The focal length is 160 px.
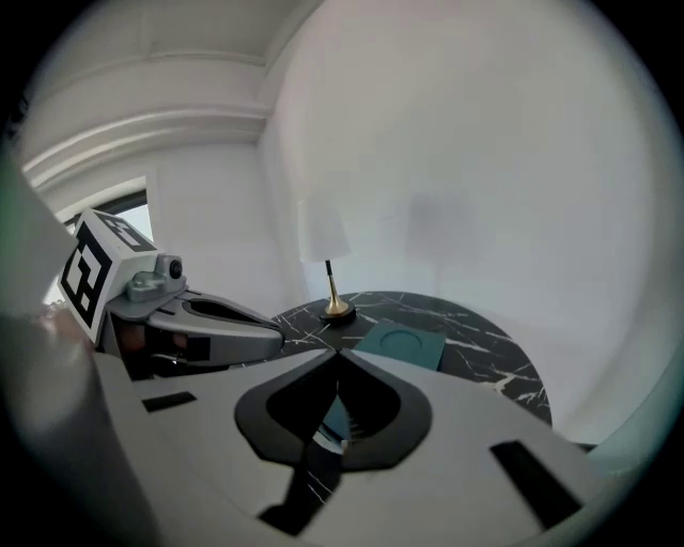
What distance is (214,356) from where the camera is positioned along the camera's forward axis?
0.091 metres

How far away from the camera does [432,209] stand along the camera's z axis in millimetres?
459

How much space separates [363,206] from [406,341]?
55.0cm

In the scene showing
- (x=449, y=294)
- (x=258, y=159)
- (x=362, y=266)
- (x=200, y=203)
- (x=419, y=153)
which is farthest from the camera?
(x=258, y=159)

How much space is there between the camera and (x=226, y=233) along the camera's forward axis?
126.2cm

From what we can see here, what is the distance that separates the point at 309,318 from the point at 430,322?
1.297 feet

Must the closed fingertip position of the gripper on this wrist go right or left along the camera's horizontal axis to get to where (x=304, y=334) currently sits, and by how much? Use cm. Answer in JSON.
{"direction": "left", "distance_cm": 10.9}

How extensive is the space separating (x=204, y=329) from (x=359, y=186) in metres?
0.694

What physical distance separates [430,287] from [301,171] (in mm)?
940

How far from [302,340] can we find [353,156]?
2.380 feet

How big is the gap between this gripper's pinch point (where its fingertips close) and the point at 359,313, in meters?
0.449

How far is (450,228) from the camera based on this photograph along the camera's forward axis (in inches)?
17.14

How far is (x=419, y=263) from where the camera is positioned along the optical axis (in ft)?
1.802

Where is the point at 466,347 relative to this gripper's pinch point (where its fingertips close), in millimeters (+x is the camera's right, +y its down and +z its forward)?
(292, 123, 188)

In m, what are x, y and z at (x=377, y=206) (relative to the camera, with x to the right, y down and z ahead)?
(0.142, -0.254, 0.604)

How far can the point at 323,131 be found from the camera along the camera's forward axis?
0.663 meters

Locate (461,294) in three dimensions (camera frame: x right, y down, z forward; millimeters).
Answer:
(395, 77, 461)

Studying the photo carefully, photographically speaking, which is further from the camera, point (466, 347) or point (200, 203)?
point (200, 203)

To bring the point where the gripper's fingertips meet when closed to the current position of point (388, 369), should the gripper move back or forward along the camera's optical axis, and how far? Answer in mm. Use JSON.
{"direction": "back", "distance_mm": 29}

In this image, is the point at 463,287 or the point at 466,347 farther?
the point at 463,287

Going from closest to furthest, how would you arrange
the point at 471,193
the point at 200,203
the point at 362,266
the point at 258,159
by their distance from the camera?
the point at 471,193
the point at 362,266
the point at 200,203
the point at 258,159

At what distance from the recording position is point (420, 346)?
26.2 cm

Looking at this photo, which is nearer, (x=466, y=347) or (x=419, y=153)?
(x=466, y=347)

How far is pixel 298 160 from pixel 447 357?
116.2cm

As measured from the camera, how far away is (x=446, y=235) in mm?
452

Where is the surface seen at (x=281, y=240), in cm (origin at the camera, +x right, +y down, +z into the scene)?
(-54.4, -27.3, 139.9)

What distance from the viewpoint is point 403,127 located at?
0.419 metres
